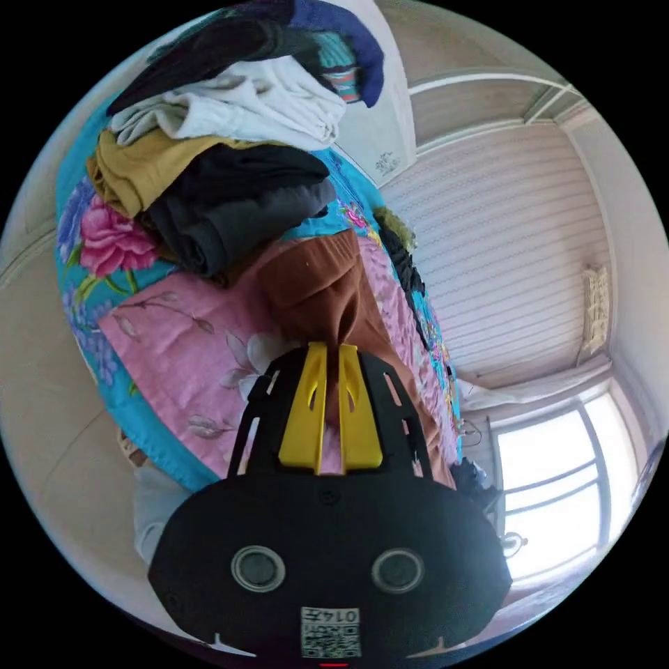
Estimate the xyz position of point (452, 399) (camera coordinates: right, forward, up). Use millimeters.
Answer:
(1092, 1653, -566)

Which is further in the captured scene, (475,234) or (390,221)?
(475,234)

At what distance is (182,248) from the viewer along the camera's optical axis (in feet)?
0.445

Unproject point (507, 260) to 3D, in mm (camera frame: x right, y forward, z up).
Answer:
(1872, 1586, 880)

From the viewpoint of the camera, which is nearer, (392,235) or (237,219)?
(237,219)

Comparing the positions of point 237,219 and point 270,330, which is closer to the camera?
point 237,219

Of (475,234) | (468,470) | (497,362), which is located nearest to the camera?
(468,470)

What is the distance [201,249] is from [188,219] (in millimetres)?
38

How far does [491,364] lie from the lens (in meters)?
2.228

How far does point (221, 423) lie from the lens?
0.163 m

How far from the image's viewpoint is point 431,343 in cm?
131.8

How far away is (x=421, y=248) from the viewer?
197.2cm

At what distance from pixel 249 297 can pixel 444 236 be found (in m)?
2.297

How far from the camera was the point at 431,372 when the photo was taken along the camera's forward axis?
94.8 centimetres

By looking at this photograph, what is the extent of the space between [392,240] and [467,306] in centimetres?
159.6

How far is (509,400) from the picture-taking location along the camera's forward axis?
1.986 meters

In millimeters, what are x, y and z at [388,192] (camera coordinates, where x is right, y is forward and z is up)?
(553, 1782, 1641)

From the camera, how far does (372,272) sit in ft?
2.136

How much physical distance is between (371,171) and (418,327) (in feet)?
4.461

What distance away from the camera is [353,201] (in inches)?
31.85

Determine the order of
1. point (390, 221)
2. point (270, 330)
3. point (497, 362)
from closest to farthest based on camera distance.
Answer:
point (270, 330)
point (390, 221)
point (497, 362)

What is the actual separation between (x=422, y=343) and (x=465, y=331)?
5.525ft

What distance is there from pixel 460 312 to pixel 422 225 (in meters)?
1.128
